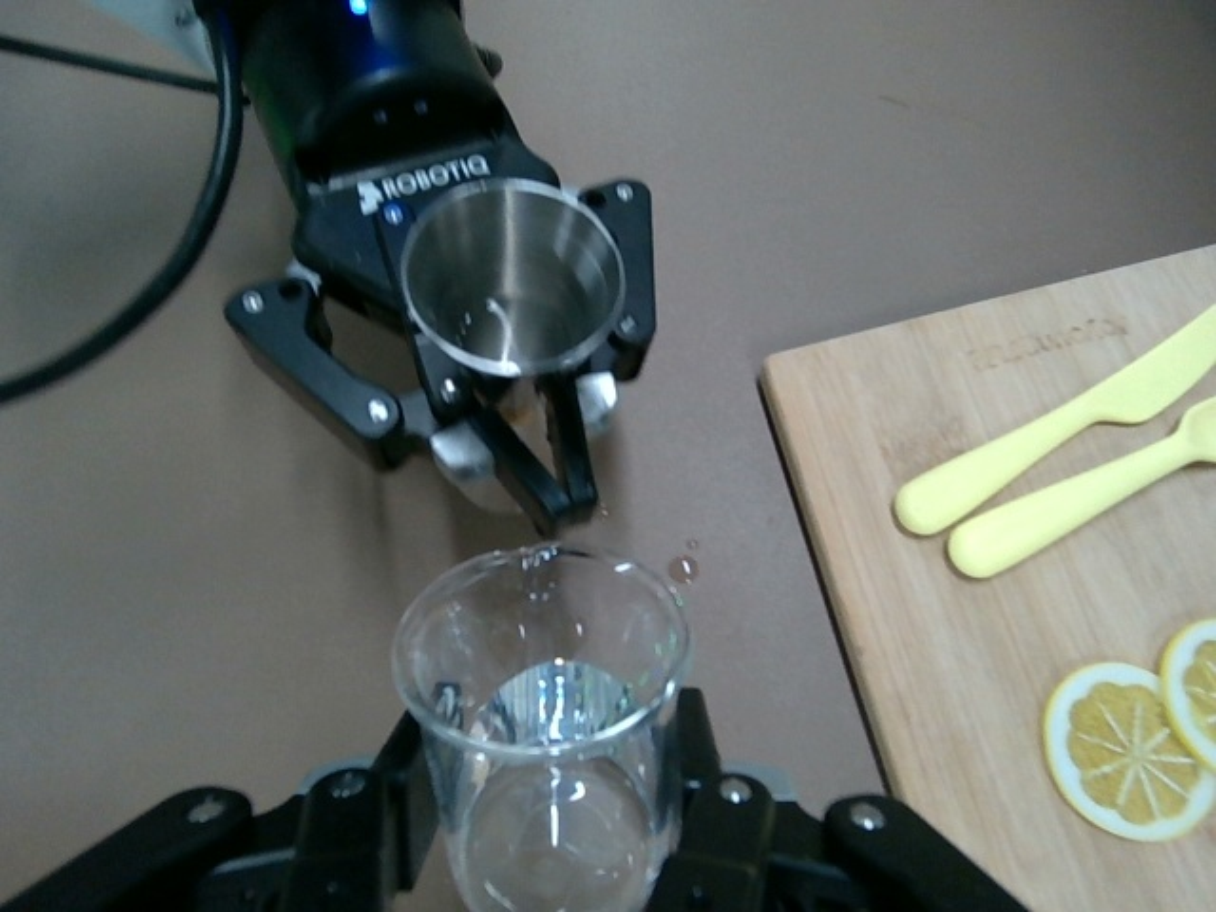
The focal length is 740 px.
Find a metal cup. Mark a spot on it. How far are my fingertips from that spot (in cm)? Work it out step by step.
Where the fingertips would meet: at (564, 726), depth ≈ 16.4 cm
Metal cup: at (513, 270), depth ≈ 18.5 cm
Ahead = object depth − fingertip depth = 18.5 − 16.4 = 2.1 cm
Right of the fingertips ≈ -1.4 cm
Down from the fingertips ≈ -10.7 cm
Straight-line distance = √(ahead² + right² + down²) = √(2.1² + (-1.4)² + (-10.7)²) = 11.0 cm
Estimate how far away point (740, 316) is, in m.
0.340
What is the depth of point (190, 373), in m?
0.351
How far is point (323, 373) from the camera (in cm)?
18.6
